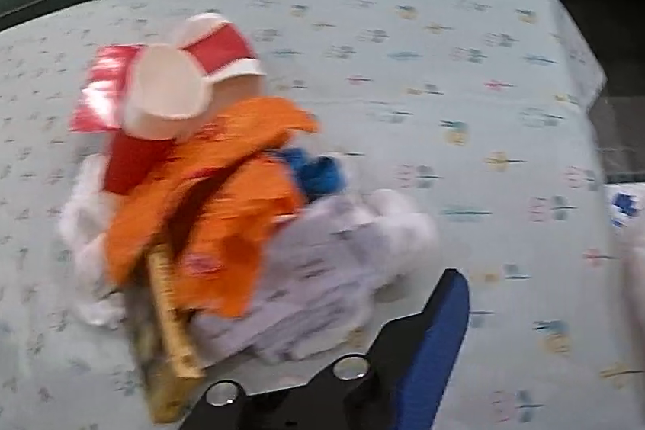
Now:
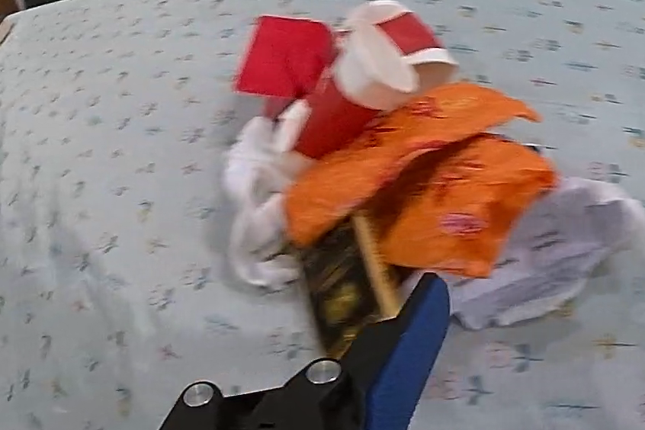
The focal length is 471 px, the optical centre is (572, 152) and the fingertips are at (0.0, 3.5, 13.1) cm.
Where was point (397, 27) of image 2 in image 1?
[212, 42]
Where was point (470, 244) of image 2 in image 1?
[214, 284]
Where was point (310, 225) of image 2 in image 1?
[118, 264]
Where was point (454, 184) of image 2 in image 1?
[205, 218]
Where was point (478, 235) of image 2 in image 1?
[218, 275]
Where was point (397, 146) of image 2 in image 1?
[176, 178]
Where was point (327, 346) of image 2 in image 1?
[147, 384]
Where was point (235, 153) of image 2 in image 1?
[75, 194]
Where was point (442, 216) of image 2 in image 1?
[189, 255]
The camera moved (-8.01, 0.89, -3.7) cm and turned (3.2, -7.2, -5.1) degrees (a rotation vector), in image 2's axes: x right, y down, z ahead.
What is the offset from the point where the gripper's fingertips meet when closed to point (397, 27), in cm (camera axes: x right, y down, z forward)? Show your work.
Same point in image 1: (212, 42)
Lens distortion: too large to triangulate
Estimated depth ≈ 32.3 cm
Right of the camera ≈ -12.9 cm
Down from the camera ≈ -9.3 cm
Offset = (right, down, depth) - fingertips = (-12.9, -9.3, 32.3) - (0.0, 3.5, 13.1) = (-12.9, -12.8, 19.2) cm
Is that point where the fingertips would close? no
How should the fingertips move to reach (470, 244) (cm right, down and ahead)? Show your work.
Same point in image 1: (214, 284)
Lens distortion: too large to triangulate
Estimated depth ≈ 18.7 cm
Right of the camera ≈ -4.2 cm
Down from the camera ≈ 3.8 cm
Offset = (right, down, depth) - fingertips = (-4.2, 3.8, 18.7) - (0.0, 3.5, 13.1) = (-4.2, 0.3, 5.6) cm
Is that point where the fingertips would close? no
